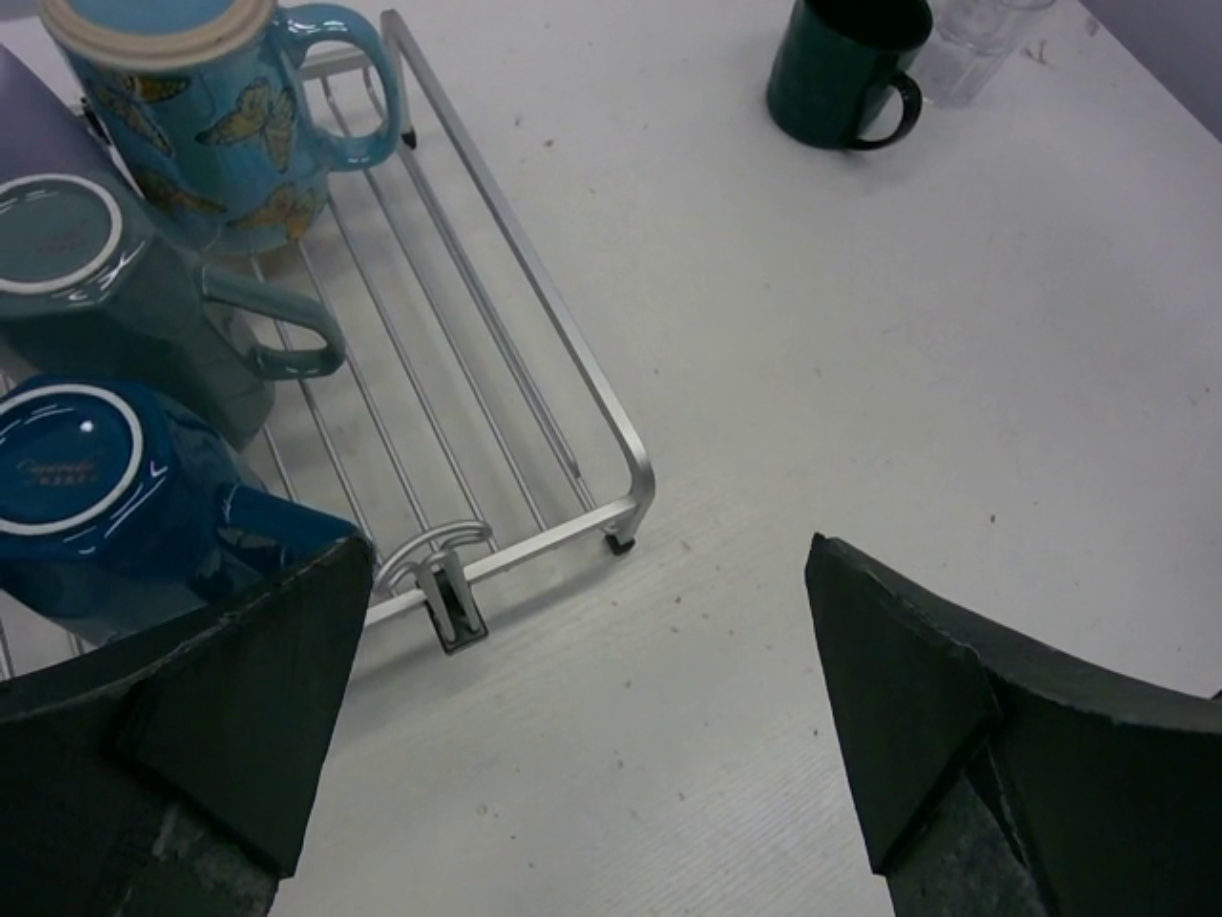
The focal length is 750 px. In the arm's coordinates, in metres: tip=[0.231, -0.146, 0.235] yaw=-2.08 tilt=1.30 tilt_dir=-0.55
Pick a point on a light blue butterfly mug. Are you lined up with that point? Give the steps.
Light blue butterfly mug: at (193, 85)
Spot straight below the gripper: (529, 728)
Offset right in the image ≈ -0.144 m
Offset up in the image ≈ 0.209 m
Image right, in the arm's axes = (cos(yaw), sin(yaw)) = (cos(-2.08), sin(-2.08)) = (-0.487, -0.873)
Image up, in the arm's axes = (-sin(yaw), cos(yaw)) = (0.873, -0.487)
Move = offset right × image right + offset up × image up = -0.144 × (-0.487, -0.873) + 0.209 × (0.873, -0.487) = (0.253, 0.024) m
Target = tip + move = (0.231, -0.146) + (0.253, 0.024) = (0.484, -0.122) m
Length of the move = √(0.253² + 0.024²) = 0.254 m
Lined up (within 0.02 m)? 0.254 ≥ 0.02, so no
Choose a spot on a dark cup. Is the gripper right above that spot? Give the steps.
Dark cup: at (846, 48)
Spot straight below the gripper: (529, 728)
Offset right in the image ≈ 0.170 m
Offset up in the image ≈ 0.386 m
Image right, in the arm's axes = (cos(yaw), sin(yaw)) = (cos(-2.08), sin(-2.08)) = (-0.487, -0.873)
Image up, in the arm's axes = (-sin(yaw), cos(yaw)) = (0.873, -0.487)
Move = offset right × image right + offset up × image up = 0.170 × (-0.487, -0.873) + 0.386 × (0.873, -0.487) = (0.254, -0.336) m
Target = tip + move = (0.231, -0.146) + (0.254, -0.336) = (0.485, -0.482) m
Length of the move = √(0.254² + (-0.336)²) = 0.421 m
Lined up (within 0.02 m)? 0.421 ≥ 0.02, so no
